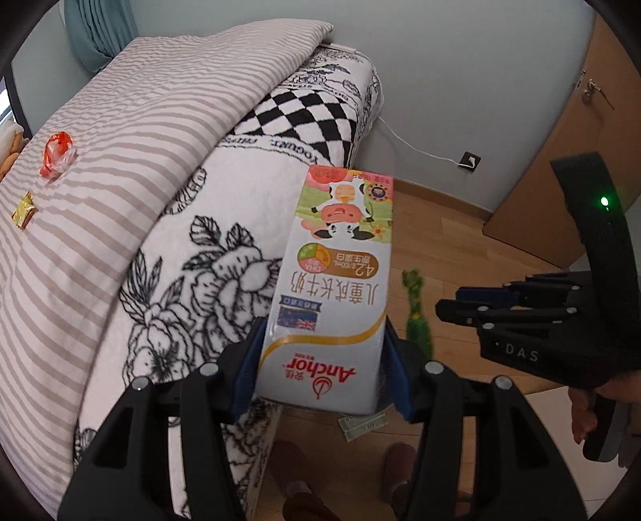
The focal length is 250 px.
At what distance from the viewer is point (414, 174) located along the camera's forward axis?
1087mm

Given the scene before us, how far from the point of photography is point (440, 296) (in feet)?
2.967

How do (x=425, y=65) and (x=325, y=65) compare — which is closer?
(x=325, y=65)

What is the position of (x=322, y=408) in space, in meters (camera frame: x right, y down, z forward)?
(0.000, 0.056, 0.082)

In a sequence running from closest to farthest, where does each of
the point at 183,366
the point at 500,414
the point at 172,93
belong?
the point at 500,414 < the point at 183,366 < the point at 172,93

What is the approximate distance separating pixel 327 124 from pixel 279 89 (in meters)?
0.165

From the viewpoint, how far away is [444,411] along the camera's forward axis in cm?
5.5

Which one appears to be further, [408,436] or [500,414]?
[408,436]

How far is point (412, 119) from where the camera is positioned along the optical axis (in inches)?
33.12

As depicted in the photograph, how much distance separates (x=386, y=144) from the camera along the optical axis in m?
0.986

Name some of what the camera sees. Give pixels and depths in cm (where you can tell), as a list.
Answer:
- striped duvet (132,120): 24.1 cm
- yellow wrapper (25,209)
- red wrapper (56,158)
- milk carton (337,281): 10.2 cm

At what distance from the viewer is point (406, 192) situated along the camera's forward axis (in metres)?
1.174

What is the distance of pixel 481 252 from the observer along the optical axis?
1037mm

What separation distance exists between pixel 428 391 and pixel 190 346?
0.510ft

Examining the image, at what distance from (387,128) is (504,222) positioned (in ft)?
2.458

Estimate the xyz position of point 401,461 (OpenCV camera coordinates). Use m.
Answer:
(0.242, 0.610, 0.533)

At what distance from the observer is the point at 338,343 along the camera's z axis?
0.092 metres

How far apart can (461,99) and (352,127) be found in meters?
0.702
